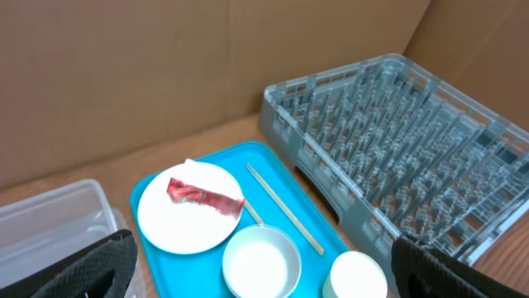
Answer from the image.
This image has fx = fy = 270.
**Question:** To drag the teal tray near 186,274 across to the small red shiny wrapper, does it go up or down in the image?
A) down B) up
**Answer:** B

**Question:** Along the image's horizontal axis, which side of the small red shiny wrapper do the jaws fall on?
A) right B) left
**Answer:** A

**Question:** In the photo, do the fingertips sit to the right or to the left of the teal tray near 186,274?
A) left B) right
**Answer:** B

